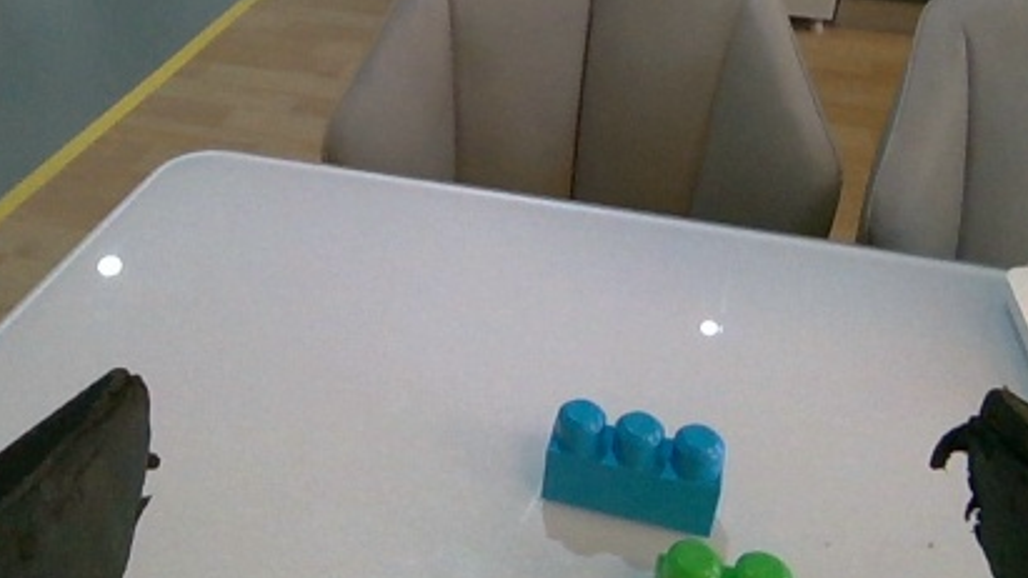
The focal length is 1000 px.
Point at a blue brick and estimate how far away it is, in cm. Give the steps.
Location: (631, 471)
Endpoints: (549, 449), (721, 484)
Size in the image = √((721 - 549)² + (484 - 449)²) = 176 px
Physical size ≈ 9.2 cm
Depth = focal length · physical size / size in the image = 1000 · 9.2 / 176 = 52.3 cm
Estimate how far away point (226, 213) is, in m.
0.840
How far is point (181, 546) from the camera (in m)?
0.539
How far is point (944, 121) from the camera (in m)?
0.860
